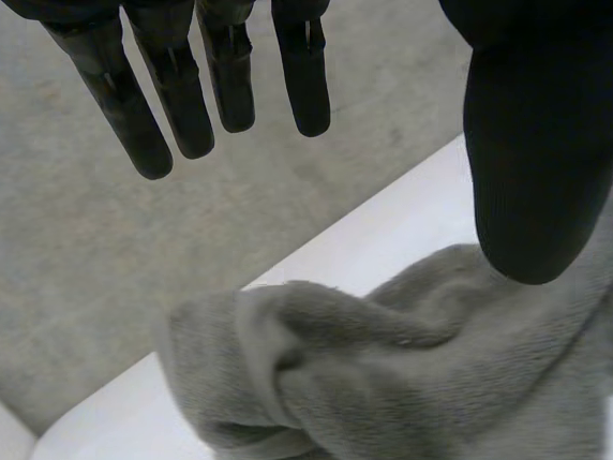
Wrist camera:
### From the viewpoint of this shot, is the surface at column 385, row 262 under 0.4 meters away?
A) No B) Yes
A

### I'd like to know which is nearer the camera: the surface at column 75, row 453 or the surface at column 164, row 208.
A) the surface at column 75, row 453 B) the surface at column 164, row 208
A

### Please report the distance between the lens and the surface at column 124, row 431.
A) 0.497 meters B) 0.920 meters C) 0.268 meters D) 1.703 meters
A

